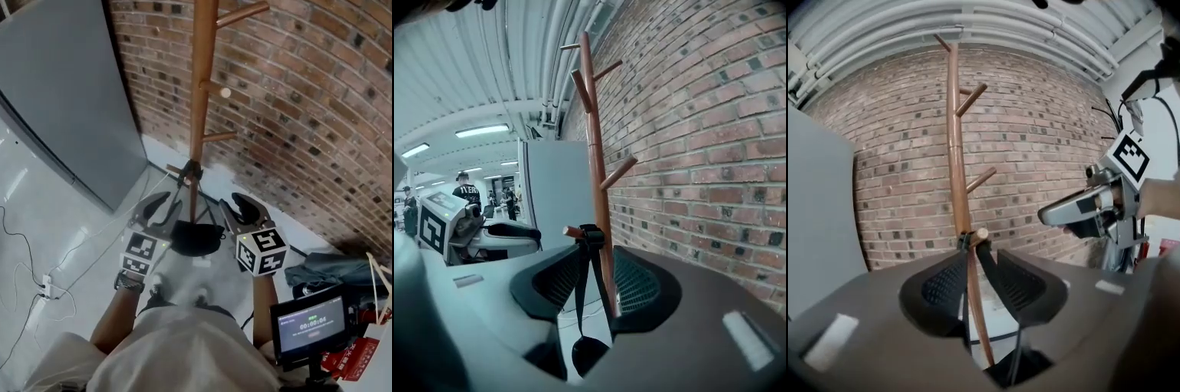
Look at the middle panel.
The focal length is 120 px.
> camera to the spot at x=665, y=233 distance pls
approx. 44.0 centimeters
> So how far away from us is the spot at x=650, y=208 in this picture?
approx. 50.9 centimeters
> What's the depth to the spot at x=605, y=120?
approx. 74.7 centimeters
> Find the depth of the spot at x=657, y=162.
approx. 43.1 centimeters
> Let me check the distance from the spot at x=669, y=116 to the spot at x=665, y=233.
approx. 48.9 centimeters
